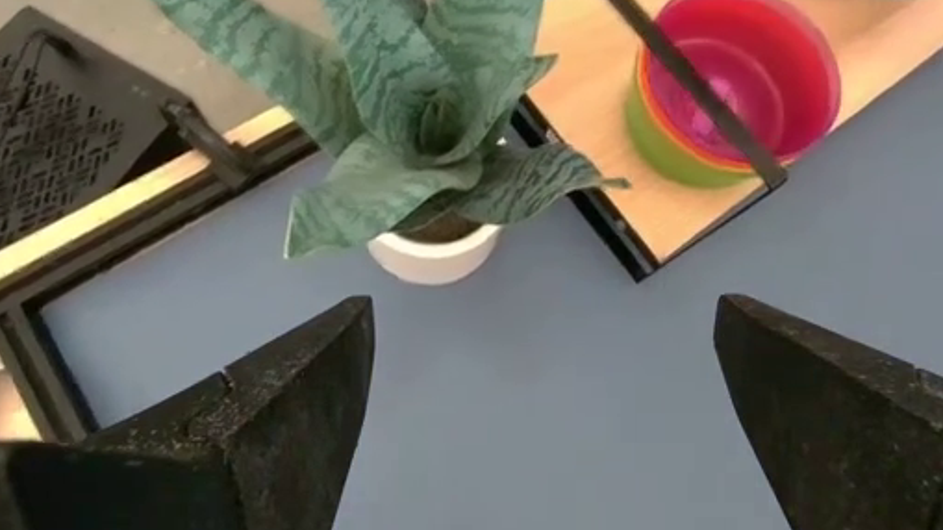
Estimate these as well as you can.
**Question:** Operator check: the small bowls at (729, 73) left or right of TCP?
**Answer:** It's right for the small bowls at (729, 73).

